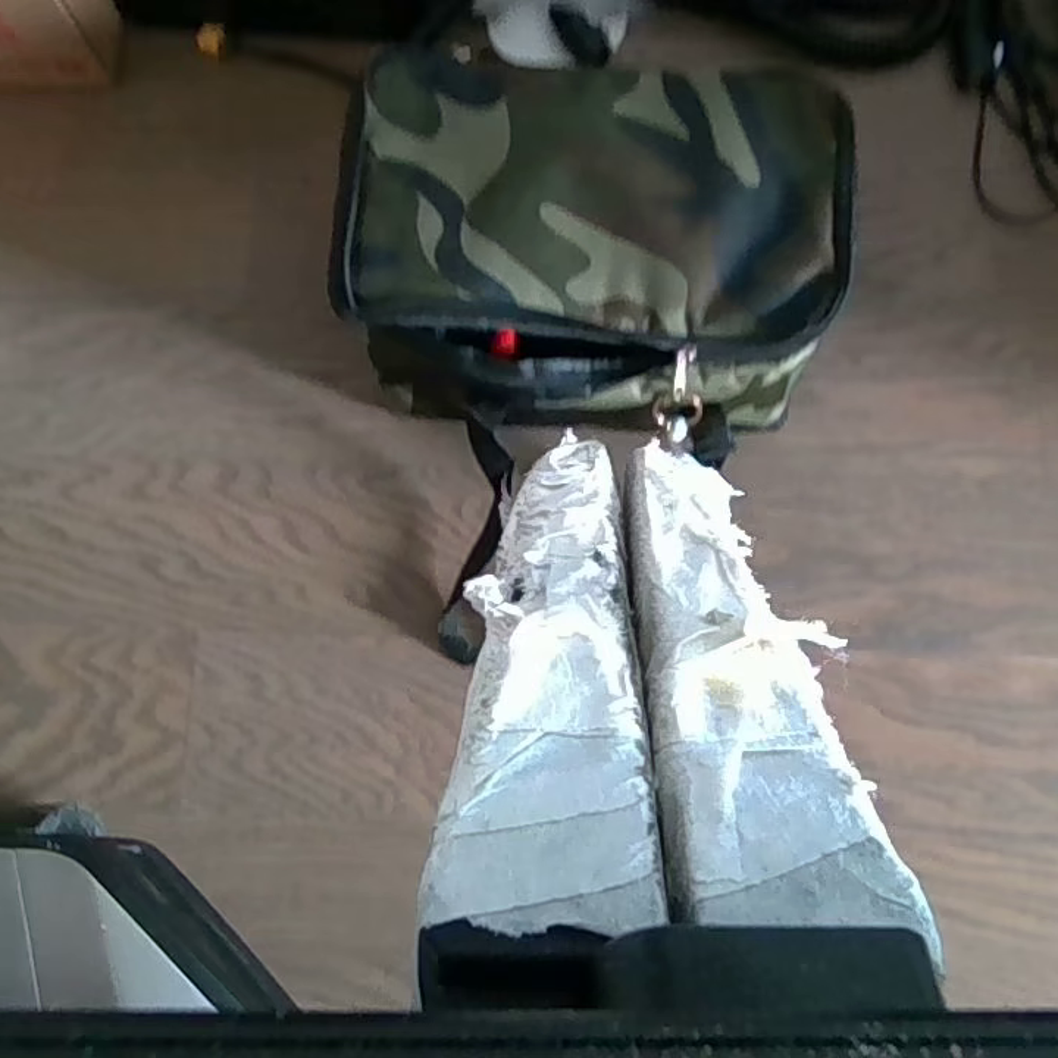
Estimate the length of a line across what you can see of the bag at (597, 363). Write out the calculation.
Physical size ≈ 26.6 cm
Edges: (369, 350), (797, 376)
Size in pixels = √((797 − 369)² + (376 − 350)²) = 429 px
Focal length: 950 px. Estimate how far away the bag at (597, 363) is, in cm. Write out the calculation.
Depth = focal length × physical size ÷ size in pixels = 950 × 26.6 ÷ 429 = 58.9 cm
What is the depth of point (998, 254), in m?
0.739
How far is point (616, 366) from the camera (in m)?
0.566
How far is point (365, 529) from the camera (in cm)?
69.9
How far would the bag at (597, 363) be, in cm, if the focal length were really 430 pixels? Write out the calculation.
Depth = focal length × physical size ÷ size in pixels = 430 × 26.6 ÷ 429 = 26.7 cm
